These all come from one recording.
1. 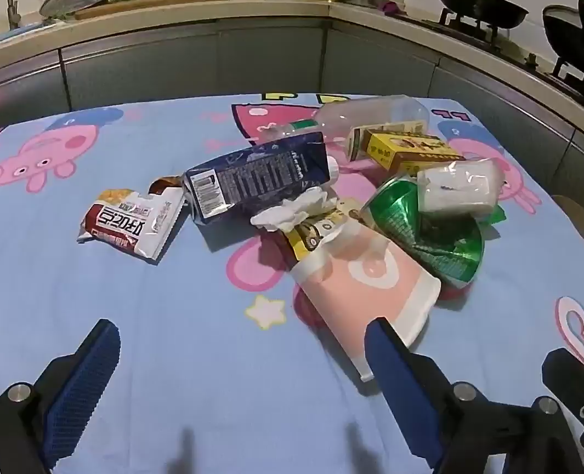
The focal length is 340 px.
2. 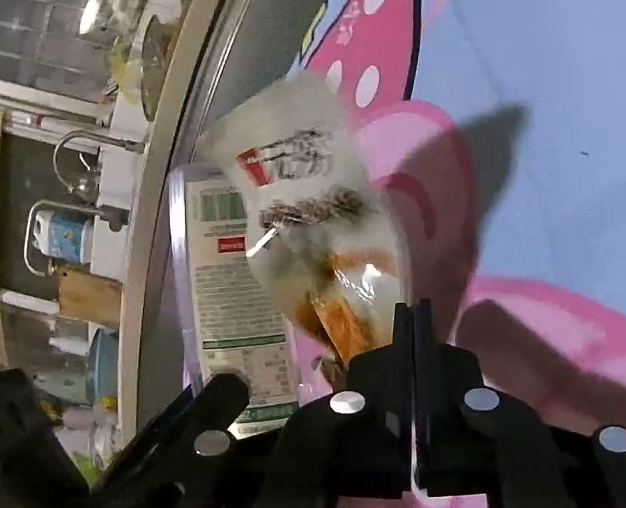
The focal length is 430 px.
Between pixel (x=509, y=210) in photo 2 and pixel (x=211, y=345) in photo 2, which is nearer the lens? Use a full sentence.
Comparing pixel (x=211, y=345) in photo 2 with pixel (x=509, y=210) in photo 2, the nearer to the camera is pixel (x=509, y=210) in photo 2.
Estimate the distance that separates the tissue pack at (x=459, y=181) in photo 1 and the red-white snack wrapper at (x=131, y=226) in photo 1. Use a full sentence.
The vector from the tissue pack at (x=459, y=181) in photo 1 to the red-white snack wrapper at (x=131, y=226) in photo 1 has a length of 0.253 metres.
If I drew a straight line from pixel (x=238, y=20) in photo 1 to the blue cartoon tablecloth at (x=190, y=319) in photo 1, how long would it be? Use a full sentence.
The distance separating pixel (x=238, y=20) in photo 1 and the blue cartoon tablecloth at (x=190, y=319) in photo 1 is roughly 0.780 metres.
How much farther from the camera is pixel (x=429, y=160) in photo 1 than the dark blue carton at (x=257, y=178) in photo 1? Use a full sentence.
Pixel (x=429, y=160) in photo 1 is farther from the camera than the dark blue carton at (x=257, y=178) in photo 1 by 0.056 metres.
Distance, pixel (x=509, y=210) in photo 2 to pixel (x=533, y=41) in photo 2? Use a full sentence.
The vector from pixel (x=509, y=210) in photo 2 to pixel (x=533, y=41) in photo 2 has a length of 0.053 metres.
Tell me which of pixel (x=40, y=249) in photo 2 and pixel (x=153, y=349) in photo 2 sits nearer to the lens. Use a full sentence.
Looking at pixel (x=40, y=249) in photo 2 and pixel (x=153, y=349) in photo 2, what sits nearer the lens is pixel (x=153, y=349) in photo 2.
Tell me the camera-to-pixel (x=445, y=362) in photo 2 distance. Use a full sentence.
Measured from the camera, pixel (x=445, y=362) in photo 2 is 0.092 metres away.
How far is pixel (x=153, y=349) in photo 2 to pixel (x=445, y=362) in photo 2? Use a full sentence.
Pixel (x=153, y=349) in photo 2 and pixel (x=445, y=362) in photo 2 are 0.909 metres apart.
